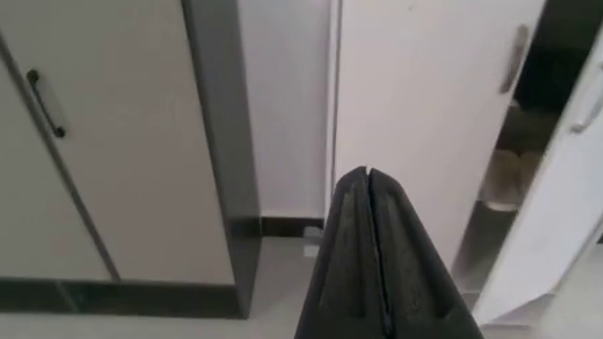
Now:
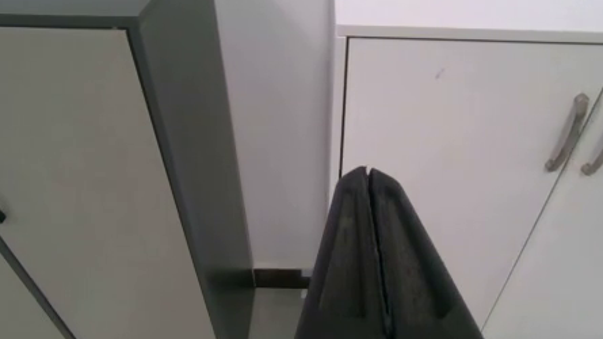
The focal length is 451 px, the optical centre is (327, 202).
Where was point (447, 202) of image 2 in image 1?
[423, 122]
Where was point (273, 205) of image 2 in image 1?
[279, 154]
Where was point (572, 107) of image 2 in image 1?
[515, 38]
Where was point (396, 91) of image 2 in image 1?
[379, 21]
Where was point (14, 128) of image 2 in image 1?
[82, 51]
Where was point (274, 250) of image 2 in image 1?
[279, 200]
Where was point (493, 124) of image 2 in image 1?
[455, 50]
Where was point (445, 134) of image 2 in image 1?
[418, 59]
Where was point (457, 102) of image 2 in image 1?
[426, 31]
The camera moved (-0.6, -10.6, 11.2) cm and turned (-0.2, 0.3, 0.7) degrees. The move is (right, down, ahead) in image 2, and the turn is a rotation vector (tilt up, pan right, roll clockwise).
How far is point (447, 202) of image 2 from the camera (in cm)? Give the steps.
Match in image 1: (423, 122)
Lens distortion: small
Without the rotation = (423, 122) rotated by (0.2, -0.3, -0.7) degrees = (420, 119)
Shift in y = 119 - 202 = -83 px
Pixels from centre = 119 - 202 = -83 px
Depth = (focal length * move down - pixels from centre * move ahead) / shift = (451 * (-10.6) - (-83) * 11.2) / (-83) = (-4780.6 - (-929.6)) / (-83) = -3851 / (-83) = 46.4 cm
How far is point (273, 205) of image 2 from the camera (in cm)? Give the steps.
Match in image 1: (279, 154)
Lens distortion: small
Without the rotation = (279, 154) rotated by (0.2, -0.3, -0.7) degrees = (276, 153)
Shift in y = 153 - 205 = -52 px
Pixels from centre = 153 - 202 = -49 px
Depth = (focal length * move down - pixels from centre * move ahead) / shift = (451 * (-10.6) - (-49) * 11.2) / (-52) = (-4780.6 - (-548.8)) / (-52) = -4231.8 / (-52) = 81.4 cm
